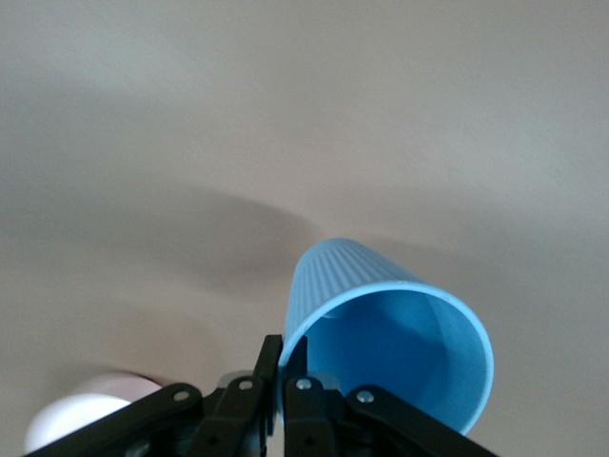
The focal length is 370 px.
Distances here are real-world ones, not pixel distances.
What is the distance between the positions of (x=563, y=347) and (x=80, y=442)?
372 mm

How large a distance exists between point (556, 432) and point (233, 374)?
0.31 meters

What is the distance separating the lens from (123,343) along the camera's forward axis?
314 millimetres

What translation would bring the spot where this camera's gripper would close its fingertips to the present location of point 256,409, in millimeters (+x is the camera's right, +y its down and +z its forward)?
(-4, -13, -61)

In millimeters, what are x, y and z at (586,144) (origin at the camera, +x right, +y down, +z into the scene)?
(213, -67, 279)

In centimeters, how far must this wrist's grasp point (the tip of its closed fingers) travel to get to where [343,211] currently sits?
15.2

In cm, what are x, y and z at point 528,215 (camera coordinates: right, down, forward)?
(17.7, -1.4, 29.3)

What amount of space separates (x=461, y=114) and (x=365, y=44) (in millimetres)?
86

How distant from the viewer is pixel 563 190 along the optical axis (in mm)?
288

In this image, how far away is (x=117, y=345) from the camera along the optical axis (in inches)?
12.37

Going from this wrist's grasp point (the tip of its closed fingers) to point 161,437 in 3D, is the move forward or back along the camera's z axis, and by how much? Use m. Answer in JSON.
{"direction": "back", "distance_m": 0.063}

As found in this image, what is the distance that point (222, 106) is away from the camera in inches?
10.46

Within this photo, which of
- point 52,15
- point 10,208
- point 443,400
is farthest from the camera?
point 10,208

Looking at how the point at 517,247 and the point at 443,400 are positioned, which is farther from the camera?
the point at 517,247

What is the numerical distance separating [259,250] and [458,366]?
0.18 m

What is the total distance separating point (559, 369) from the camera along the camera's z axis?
0.33 metres

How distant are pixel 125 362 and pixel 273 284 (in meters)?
0.15

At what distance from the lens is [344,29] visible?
0.25m

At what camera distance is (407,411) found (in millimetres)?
103

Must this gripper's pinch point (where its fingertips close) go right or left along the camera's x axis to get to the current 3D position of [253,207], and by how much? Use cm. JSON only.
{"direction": "left", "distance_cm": 3.1}

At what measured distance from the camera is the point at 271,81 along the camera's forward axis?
262mm

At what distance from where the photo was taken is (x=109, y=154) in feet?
0.90

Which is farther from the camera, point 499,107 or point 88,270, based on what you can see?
point 88,270

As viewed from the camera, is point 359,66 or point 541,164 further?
point 541,164

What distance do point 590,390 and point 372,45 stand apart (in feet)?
1.18

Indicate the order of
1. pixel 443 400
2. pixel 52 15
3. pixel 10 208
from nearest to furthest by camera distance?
1. pixel 443 400
2. pixel 52 15
3. pixel 10 208

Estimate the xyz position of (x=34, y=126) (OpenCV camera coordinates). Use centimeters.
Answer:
(-19.8, -7.7, 26.6)
